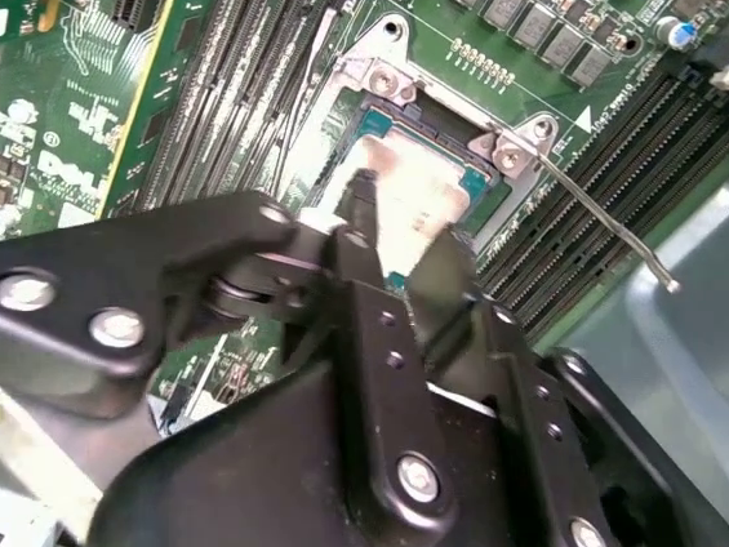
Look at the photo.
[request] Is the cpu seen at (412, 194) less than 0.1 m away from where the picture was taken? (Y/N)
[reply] N
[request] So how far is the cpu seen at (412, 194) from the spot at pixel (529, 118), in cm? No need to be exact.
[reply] 4 cm
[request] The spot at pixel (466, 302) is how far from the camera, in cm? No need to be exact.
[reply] 13 cm
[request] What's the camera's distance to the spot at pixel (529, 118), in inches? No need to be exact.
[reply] 6 in
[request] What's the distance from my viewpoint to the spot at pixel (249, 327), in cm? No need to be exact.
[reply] 21 cm
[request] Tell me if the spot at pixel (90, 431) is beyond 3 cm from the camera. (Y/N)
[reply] Y
